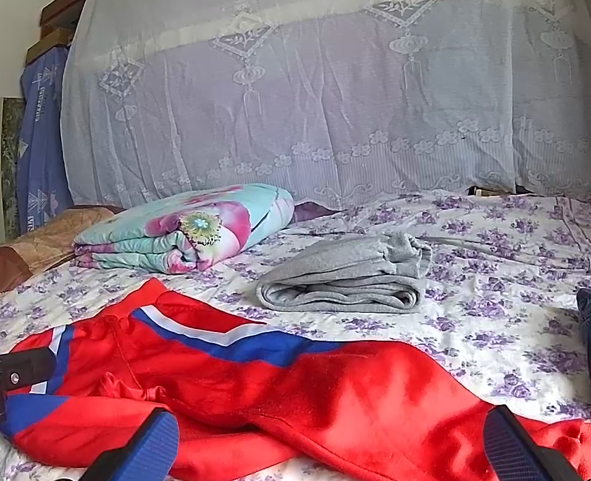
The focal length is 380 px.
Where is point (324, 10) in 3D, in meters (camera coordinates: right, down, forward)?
(0.063, -0.654, 0.930)

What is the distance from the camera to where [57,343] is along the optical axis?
1.323ft

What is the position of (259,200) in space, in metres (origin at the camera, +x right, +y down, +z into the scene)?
(-0.088, -0.099, 0.936)

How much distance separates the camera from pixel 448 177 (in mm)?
858

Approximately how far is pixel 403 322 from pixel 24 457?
454mm

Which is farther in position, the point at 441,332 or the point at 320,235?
the point at 320,235

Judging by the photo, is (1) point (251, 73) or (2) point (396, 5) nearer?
(2) point (396, 5)

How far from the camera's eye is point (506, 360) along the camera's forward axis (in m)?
0.35

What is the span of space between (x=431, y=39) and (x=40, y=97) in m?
1.66

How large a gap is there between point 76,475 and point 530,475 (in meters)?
0.30

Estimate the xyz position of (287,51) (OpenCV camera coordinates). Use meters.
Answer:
(-0.033, -0.536, 0.984)

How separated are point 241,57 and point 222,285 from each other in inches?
28.46

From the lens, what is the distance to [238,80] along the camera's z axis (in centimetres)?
103.6

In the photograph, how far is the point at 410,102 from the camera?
0.88 m

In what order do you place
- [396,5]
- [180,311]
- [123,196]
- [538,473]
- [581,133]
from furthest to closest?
[123,196] → [396,5] → [581,133] → [180,311] → [538,473]

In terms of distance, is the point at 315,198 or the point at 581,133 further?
the point at 315,198

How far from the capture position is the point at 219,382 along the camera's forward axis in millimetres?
347

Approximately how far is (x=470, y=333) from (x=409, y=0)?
88.0 centimetres

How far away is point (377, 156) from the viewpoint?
0.95 metres

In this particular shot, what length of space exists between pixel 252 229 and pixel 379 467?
68.5 cm

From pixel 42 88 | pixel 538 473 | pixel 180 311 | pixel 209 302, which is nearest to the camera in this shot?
pixel 538 473

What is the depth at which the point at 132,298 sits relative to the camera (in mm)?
519

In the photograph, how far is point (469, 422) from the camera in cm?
25.2
